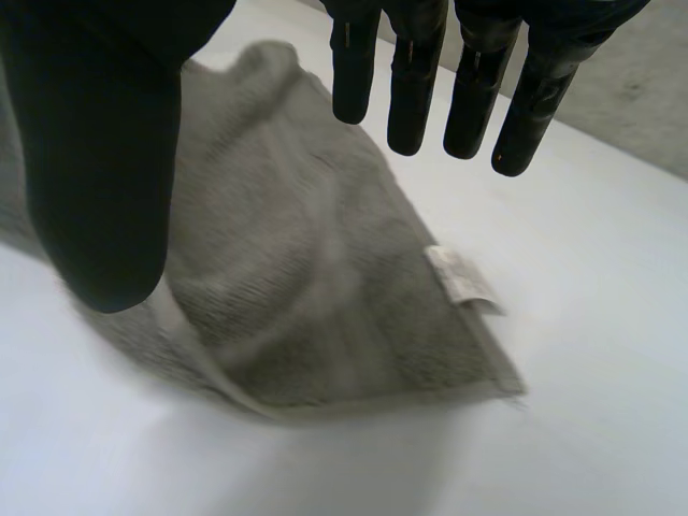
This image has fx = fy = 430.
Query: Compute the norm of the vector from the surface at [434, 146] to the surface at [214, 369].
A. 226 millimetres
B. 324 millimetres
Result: B. 324 millimetres
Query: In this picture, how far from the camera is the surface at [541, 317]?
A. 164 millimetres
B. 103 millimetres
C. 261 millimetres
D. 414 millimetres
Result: C. 261 millimetres
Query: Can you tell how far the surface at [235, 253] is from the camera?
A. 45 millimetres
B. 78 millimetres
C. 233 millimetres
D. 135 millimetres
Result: C. 233 millimetres
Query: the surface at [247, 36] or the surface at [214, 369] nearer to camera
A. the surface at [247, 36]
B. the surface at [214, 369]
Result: B. the surface at [214, 369]
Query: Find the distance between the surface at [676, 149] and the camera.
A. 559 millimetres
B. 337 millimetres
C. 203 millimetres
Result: A. 559 millimetres
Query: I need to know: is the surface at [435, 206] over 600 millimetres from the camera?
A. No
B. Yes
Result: A. No
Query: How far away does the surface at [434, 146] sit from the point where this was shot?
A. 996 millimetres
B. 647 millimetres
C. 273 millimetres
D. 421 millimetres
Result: D. 421 millimetres
